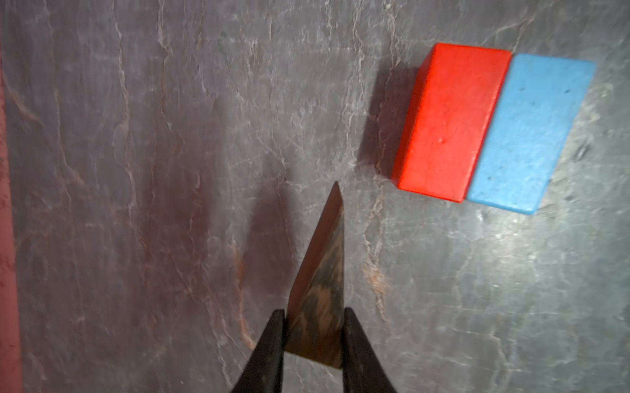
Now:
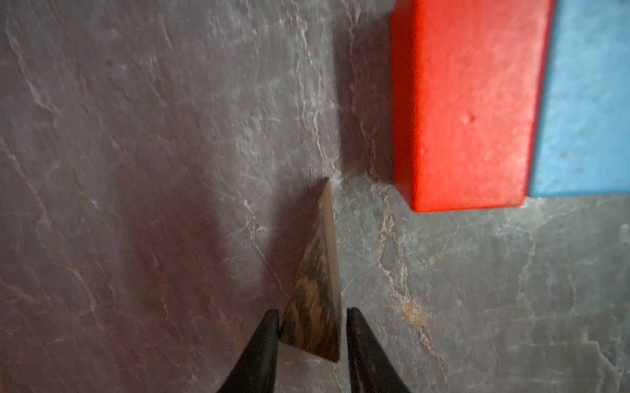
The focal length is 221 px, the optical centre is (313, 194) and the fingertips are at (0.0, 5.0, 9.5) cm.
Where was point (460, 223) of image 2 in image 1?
[426, 220]
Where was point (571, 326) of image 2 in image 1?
[484, 322]
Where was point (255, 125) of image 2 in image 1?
[308, 109]
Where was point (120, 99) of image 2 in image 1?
[221, 59]
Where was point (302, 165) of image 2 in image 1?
[332, 146]
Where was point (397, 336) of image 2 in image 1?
[360, 296]
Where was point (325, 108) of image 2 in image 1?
[359, 113]
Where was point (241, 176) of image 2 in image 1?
[286, 140]
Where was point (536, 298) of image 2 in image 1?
[465, 293]
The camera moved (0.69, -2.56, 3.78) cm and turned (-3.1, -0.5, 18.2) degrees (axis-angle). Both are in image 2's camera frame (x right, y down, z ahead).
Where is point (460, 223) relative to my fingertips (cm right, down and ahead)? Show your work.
In image 1: (426, 220)
Lens distortion: small
Corrected for the turn = (426, 220) rotated by (3.1, 0.5, -18.2) degrees = (429, 171)
Shift in y = 171 - 223 = -52 px
Pixels from centre = 171 - 194 = -23 px
Depth = (focal length * move down - pixels from centre * move ahead) / shift = (221 * (-2.56) - (-23) * 3.78) / (-52) = (-565.76 - (-86.94)) / (-52) = -478.82 / (-52) = 9.2 cm
Right of the camera = (x - centre x) * depth / focal length = (460 - 313) * 9.2 / 221 = 6.1 cm
Down from the camera = (y - centre y) * depth / focal length = (223 - 194) * 9.2 / 221 = 1.2 cm
Offset = (right, down, depth) - fingertips = (6.1, 1.2, 9.2) - (0.0, 5.0, 9.5) = (6.1, -3.8, -0.3) cm
Between the fingers? no
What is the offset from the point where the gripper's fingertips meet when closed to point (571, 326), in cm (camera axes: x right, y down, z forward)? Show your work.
In image 1: (484, 322)
Lens distortion: small
Corrected for the turn = (484, 322) rotated by (3.1, 0.5, -18.2) degrees = (512, 249)
Shift in y = 249 - 326 = -77 px
Pixels from centre = 249 - 194 = 55 px
Depth = (focal length * move down - pixels from centre * move ahead) / shift = (221 * (-2.56) - 55 * 3.78) / (-77) = (-565.76 - 207.9) / (-77) = -773.66 / (-77) = 10.0 cm
Right of the camera ≈ 11.7 cm
Down from the camera ≈ 5.6 cm
Offset = (right, down, depth) - fingertips = (11.7, 5.6, 10.0) - (0.0, 5.0, 9.5) = (11.7, 0.6, 0.5) cm
Between the fingers? no
